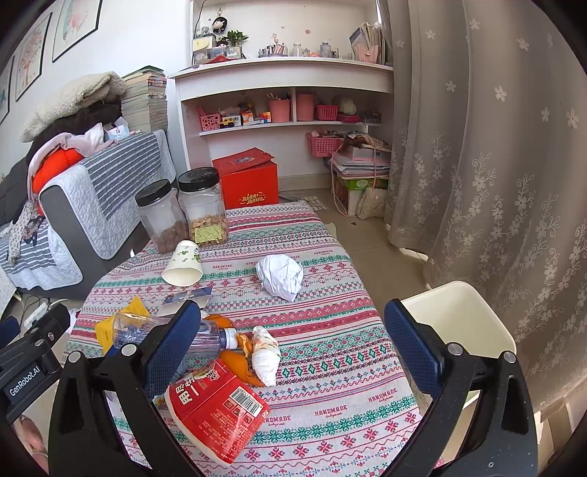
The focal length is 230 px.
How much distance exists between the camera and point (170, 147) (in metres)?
1.080

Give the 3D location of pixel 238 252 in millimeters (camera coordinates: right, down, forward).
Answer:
(-121, 29, 480)

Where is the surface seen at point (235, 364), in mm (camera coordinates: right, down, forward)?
(-77, 166, 259)

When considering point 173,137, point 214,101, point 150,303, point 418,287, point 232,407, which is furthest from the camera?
point 173,137

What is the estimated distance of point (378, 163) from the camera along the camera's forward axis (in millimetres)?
950

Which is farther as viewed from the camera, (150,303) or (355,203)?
(355,203)

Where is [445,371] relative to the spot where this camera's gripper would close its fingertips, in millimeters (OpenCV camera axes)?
(51, 9, -74)

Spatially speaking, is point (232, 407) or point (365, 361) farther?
point (365, 361)

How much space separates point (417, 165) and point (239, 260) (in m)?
0.641

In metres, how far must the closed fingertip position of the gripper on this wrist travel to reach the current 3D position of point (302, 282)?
0.282

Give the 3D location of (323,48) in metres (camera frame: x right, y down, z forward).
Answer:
(0.150, -0.981, 0.851)

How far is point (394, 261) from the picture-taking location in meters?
0.832

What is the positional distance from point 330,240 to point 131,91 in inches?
43.30

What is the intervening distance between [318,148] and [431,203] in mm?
656

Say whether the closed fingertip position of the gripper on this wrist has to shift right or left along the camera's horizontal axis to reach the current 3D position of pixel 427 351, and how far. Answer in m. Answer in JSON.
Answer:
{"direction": "right", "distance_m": 0.047}

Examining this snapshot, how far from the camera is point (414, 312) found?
1.215 feet

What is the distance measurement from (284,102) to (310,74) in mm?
311

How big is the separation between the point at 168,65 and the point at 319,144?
968mm

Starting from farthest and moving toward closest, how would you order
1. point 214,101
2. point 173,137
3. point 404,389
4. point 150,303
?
point 173,137 > point 214,101 > point 150,303 > point 404,389

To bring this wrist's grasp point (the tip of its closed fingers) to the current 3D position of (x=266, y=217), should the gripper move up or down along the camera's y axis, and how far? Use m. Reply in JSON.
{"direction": "up", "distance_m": 0.096}

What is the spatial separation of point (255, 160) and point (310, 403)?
3.177 ft

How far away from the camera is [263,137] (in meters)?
1.192

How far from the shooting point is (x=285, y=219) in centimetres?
58.8

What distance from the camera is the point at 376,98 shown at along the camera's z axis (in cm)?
100.5

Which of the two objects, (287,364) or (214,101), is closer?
(287,364)

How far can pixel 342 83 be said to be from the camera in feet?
2.389

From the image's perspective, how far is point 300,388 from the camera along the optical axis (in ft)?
0.815
